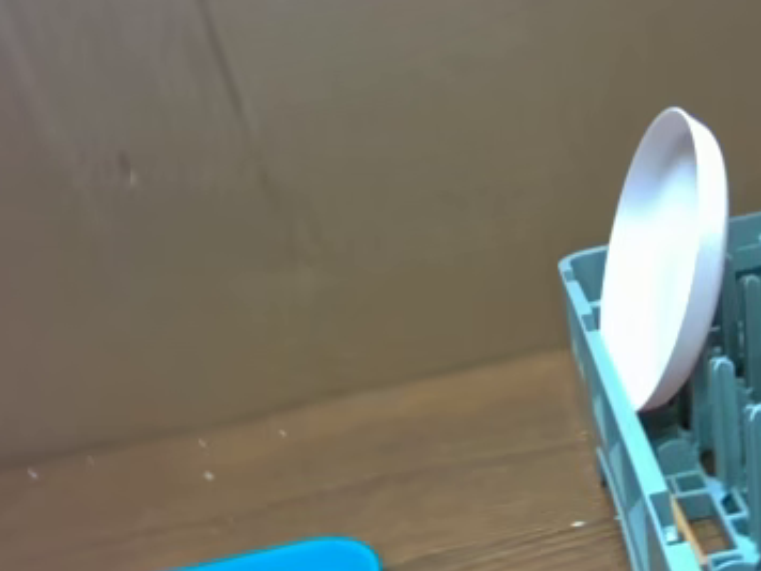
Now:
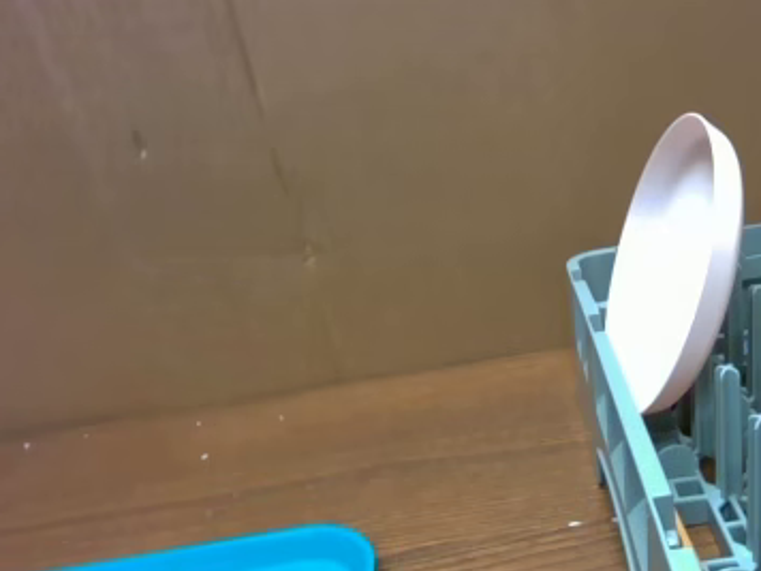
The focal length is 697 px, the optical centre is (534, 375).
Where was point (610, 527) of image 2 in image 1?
[612, 525]
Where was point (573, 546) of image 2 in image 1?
[577, 546]
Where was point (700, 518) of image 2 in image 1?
[702, 512]
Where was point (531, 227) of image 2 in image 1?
[521, 230]
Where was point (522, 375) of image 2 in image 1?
[521, 378]
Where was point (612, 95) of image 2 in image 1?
[595, 93]
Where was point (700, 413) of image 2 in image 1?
[697, 407]
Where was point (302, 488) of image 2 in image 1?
[306, 502]
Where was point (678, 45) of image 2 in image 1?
[658, 41]
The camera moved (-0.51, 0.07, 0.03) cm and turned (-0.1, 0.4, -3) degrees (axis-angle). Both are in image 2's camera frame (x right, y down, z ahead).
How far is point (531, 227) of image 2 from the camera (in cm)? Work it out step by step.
Same point in image 1: (521, 230)
Lens distortion: small
Corrected for the turn = (521, 230) rotated by (0.1, -0.4, 3) degrees = (524, 228)
Parallax in x = 524 - 531 = -7 px, too small to triangulate
Estimated depth ~ 58.6 cm
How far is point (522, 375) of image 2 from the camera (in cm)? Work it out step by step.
Same point in image 1: (521, 378)
Lens distortion: small
Corrected for the turn = (521, 378) rotated by (0.1, -0.4, 3) degrees = (516, 376)
Parallax in x = 516 - 522 = -6 px, too small to triangulate
Estimated depth ~ 60.2 cm
